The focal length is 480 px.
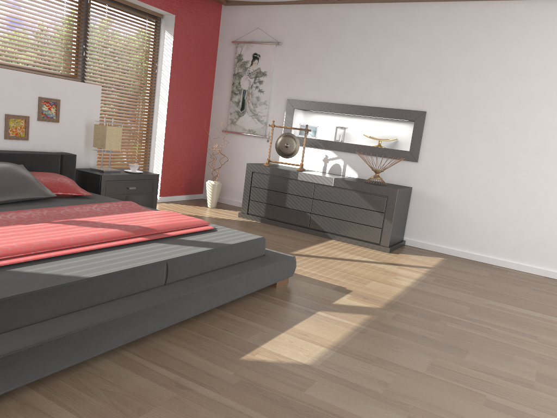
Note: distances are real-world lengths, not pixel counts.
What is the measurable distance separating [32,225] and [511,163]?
13.1 ft

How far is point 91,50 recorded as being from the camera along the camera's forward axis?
477 cm

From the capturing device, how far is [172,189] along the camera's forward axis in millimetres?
5809

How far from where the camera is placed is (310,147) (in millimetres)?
5494

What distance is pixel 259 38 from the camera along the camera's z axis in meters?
5.72

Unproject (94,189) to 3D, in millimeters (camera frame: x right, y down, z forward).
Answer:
(-1623, -176, 4264)

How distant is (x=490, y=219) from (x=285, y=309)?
9.03 ft

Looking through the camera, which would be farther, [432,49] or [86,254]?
[432,49]

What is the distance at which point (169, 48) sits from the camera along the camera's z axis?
540 centimetres

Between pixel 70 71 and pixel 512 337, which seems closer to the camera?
pixel 512 337

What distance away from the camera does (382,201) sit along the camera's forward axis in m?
4.54

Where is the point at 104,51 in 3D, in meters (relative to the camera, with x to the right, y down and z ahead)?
(-1.75, -1.58, 4.85)

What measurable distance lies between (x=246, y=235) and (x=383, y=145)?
2763mm

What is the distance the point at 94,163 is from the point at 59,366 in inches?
128

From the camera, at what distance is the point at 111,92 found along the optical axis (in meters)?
5.08

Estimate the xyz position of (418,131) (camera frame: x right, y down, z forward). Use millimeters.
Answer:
(1410, -775, 4857)

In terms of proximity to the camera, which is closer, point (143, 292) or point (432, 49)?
point (143, 292)

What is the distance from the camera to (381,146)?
519cm

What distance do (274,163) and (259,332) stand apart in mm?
3548

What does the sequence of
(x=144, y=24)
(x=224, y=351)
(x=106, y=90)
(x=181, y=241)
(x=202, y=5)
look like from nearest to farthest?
(x=224, y=351) → (x=181, y=241) → (x=106, y=90) → (x=144, y=24) → (x=202, y=5)

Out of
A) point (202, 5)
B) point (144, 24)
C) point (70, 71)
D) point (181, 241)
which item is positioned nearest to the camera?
point (181, 241)

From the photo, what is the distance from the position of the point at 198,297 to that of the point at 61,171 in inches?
96.1

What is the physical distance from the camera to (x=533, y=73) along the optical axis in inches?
170
